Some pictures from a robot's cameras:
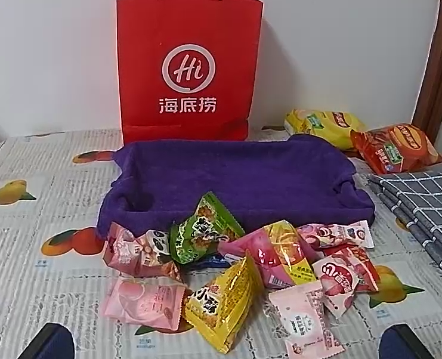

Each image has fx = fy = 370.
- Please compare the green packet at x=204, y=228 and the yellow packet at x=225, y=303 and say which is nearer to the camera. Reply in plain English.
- Of the green packet at x=204, y=228 and the yellow packet at x=225, y=303, the lower depth value goes to the yellow packet.
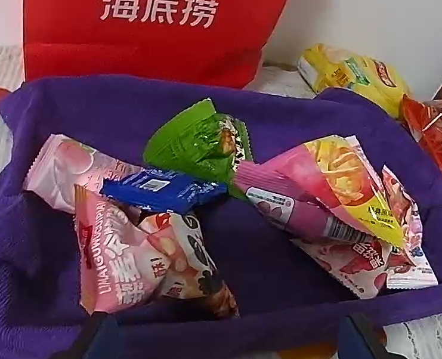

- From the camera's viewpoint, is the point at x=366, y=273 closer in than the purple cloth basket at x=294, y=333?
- no
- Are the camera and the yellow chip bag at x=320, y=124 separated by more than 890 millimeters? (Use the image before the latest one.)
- no
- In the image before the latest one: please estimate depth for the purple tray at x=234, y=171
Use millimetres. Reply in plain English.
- The purple tray at x=234, y=171 has a depth from the camera of 593 millimeters.
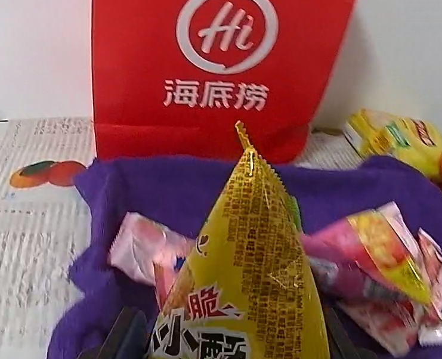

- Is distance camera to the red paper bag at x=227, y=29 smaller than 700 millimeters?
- yes
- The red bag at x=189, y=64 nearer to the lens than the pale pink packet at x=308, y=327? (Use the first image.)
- no
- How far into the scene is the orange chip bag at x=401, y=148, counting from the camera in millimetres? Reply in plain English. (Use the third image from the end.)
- The camera sees the orange chip bag at x=401, y=148 at a depth of 640 millimeters.
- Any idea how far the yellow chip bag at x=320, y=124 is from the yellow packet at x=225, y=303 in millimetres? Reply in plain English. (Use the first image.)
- Taking depth into account, the yellow chip bag at x=320, y=124 and the yellow packet at x=225, y=303 are 478 millimeters apart.
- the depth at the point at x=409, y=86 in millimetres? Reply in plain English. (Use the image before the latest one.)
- Seen from the camera, the point at x=409, y=86 lies at a depth of 602 millimeters.
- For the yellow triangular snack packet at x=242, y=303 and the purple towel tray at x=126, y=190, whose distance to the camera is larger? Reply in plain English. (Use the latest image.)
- Of the yellow triangular snack packet at x=242, y=303 and the purple towel tray at x=126, y=190, the one sitting further away is the purple towel tray.
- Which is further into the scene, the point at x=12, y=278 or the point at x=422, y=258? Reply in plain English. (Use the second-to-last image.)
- For the point at x=12, y=278 versus the point at x=422, y=258, the deeper object is the point at x=422, y=258.
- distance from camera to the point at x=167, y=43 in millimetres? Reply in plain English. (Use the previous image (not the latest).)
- The picture puts the point at x=167, y=43 at a depth of 307 millimeters.
